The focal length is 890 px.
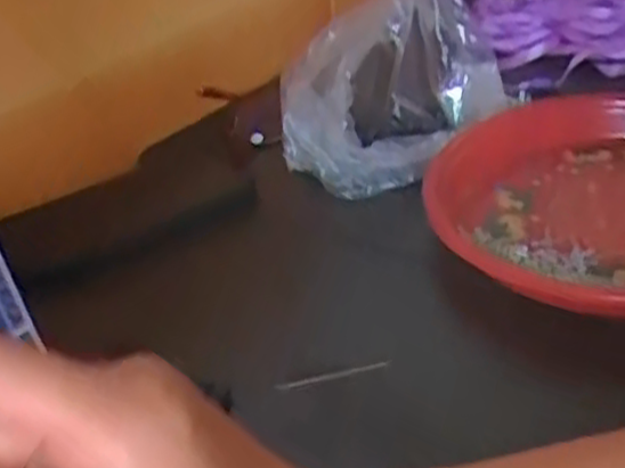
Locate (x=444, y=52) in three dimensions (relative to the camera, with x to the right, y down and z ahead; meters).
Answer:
(0.087, -0.119, 0.581)

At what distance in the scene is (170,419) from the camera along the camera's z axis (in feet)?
0.752

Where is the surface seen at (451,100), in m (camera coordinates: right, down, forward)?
(0.094, -0.091, 0.602)

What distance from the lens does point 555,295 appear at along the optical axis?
1.494 feet

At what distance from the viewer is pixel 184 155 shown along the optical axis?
651mm

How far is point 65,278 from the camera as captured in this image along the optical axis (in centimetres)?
68.4

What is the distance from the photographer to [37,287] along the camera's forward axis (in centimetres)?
69.0

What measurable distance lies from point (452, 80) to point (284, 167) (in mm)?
129

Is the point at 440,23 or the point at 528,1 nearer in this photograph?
the point at 440,23

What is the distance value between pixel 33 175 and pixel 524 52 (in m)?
0.400

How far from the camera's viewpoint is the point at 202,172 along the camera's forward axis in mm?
657

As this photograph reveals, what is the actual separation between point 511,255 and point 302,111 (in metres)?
0.164

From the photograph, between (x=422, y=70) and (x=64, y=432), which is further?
(x=422, y=70)

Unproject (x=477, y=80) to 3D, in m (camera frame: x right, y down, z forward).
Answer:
(0.111, -0.104, 0.591)

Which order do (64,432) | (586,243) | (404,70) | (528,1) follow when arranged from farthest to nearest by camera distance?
(528,1)
(404,70)
(586,243)
(64,432)

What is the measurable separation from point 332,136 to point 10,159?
0.833ft

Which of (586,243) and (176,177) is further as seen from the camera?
(176,177)

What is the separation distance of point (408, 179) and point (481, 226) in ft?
0.282

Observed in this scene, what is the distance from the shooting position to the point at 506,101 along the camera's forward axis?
24.07 inches

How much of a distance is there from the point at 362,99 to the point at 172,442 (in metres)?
0.414

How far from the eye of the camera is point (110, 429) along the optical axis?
226mm

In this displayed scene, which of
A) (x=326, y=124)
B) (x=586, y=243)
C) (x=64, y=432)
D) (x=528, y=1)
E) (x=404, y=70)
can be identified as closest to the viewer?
(x=64, y=432)

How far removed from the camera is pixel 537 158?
601mm
